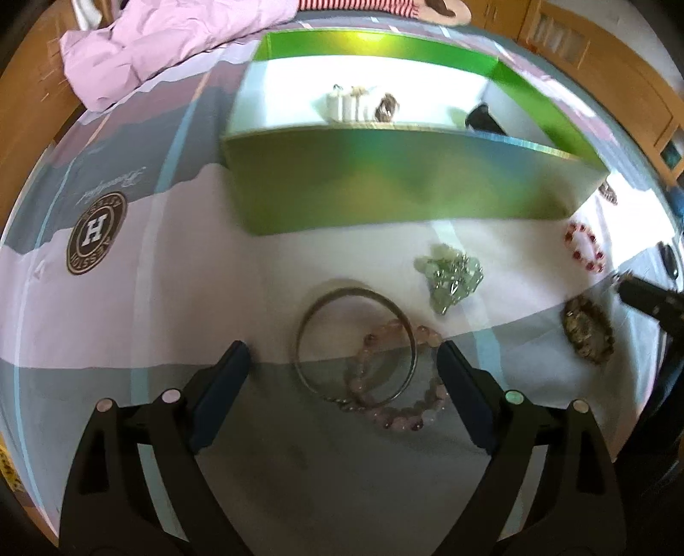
> Say which is nearer to the lens: the spot at pixel (312, 448) or the spot at pixel (267, 296).
The spot at pixel (312, 448)
> is the spot at pixel (297, 293) further away than 12 inches from cam
(yes/no)
No
> How far back from the lens is the spot at pixel (347, 285)?
5.6 inches
> How far do you reckon the spot at pixel (267, 296) is from the spot at pixel (308, 312)?
0.9 inches
> how about the spot at pixel (308, 312), is it farther than 3.1 inches from the camera
(yes/no)
Yes
> What distance separates the spot at pixel (469, 338) from the camera?
5.2 inches
